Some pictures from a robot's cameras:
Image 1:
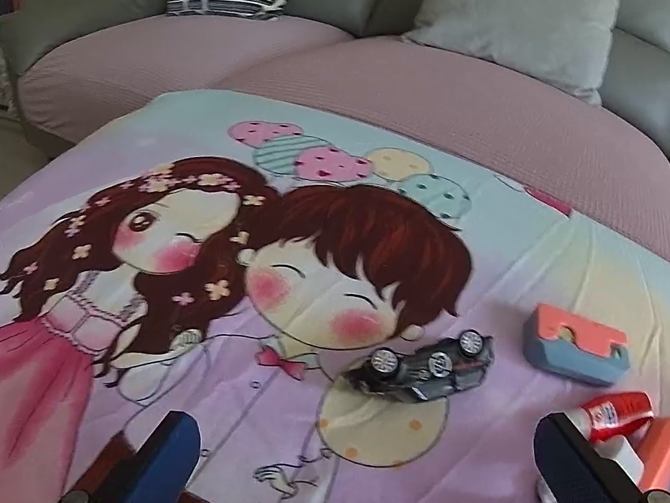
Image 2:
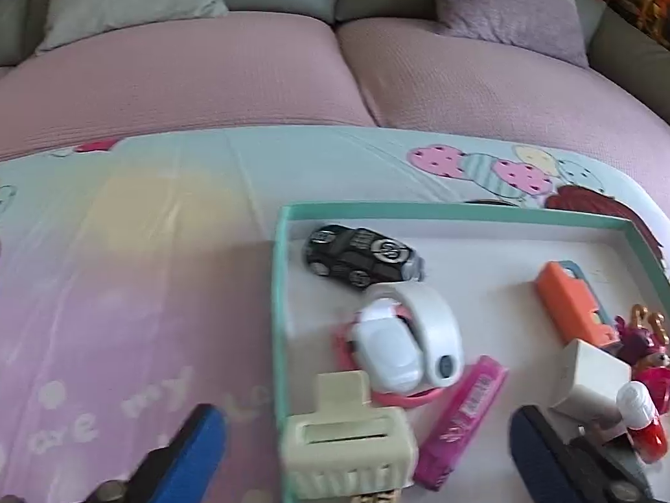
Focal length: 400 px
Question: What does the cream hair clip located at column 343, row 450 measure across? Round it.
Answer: It's about 0.05 m across.

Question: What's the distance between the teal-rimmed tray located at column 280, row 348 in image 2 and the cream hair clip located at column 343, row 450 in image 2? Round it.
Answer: Close to 0.06 m.

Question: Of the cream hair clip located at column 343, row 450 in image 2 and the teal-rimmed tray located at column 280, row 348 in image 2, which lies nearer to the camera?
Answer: I'd say the cream hair clip.

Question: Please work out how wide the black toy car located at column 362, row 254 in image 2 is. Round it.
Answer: My estimate is 0.04 m.

